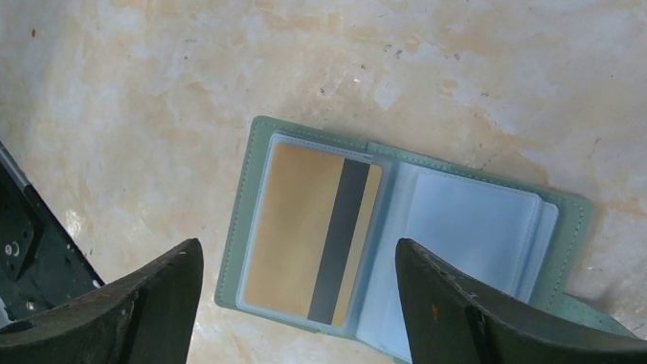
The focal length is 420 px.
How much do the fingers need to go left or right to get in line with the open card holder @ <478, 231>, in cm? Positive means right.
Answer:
7.7
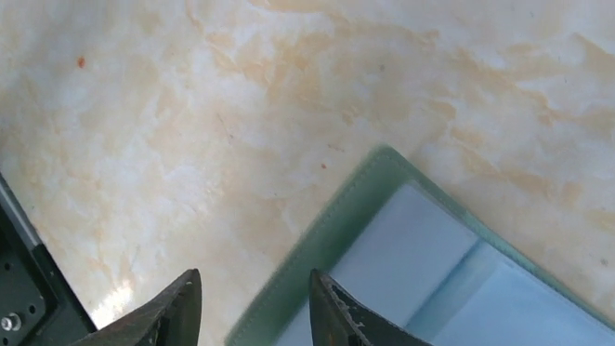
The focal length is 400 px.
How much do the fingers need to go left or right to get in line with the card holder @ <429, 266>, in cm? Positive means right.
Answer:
7.4
